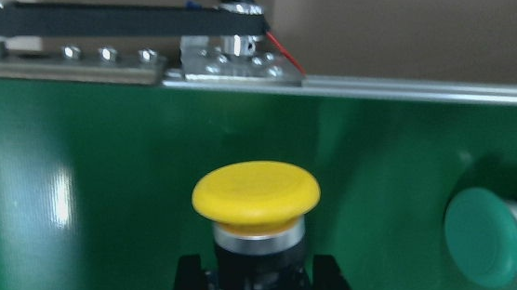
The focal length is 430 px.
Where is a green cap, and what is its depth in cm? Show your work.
Position in the image: (481, 224)
Opposite edges: (480, 188), (480, 284)
Apparent size = 284 - 188 = 96 px
Physical size: about 4.1 cm
Depth = focal length * physical size / apparent size = 430 * 4.1 / 96 = 18.4 cm
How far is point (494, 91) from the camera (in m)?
0.173
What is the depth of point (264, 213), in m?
0.133
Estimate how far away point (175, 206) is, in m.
0.178
